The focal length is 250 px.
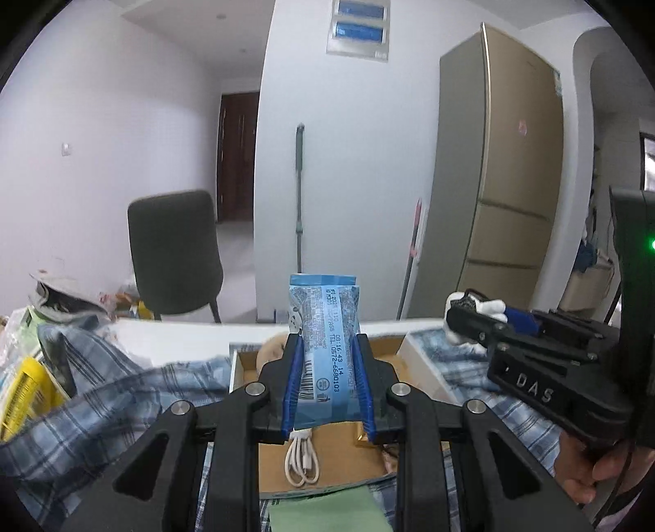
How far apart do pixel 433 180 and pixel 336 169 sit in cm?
53.9

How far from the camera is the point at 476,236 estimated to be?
0.864 meters

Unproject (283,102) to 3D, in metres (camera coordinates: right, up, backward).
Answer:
(-0.224, 0.877, -1.037)

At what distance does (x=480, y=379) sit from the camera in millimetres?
297

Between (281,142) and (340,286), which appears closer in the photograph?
(340,286)

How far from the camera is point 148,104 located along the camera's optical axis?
1.459 m

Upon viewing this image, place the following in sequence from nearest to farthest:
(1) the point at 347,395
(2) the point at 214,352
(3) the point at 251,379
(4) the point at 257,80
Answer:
(1) the point at 347,395, (3) the point at 251,379, (2) the point at 214,352, (4) the point at 257,80

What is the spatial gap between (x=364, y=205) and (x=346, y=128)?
0.423 meters

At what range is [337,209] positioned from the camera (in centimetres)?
129.2

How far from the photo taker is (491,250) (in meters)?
0.884

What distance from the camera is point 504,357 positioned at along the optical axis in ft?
0.295

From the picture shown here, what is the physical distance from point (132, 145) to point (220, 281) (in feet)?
5.454

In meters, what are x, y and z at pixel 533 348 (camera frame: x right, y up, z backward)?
(0.101, -0.035, -0.089)

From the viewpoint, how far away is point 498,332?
0.114 m

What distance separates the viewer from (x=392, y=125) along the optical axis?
110.9cm

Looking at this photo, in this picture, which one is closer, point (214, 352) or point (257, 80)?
point (214, 352)

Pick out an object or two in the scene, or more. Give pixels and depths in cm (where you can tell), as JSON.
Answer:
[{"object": "fridge", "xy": [500, 184], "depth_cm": 76.6}, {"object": "blue tissue pack", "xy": [324, 311], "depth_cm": 12.9}, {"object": "white cable", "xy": [303, 458]}, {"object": "yellow can", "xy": [25, 393]}, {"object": "open cardboard box", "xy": [340, 458], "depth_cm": 21.2}, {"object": "green sheet", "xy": [328, 512]}]

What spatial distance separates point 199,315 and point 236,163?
2.753m
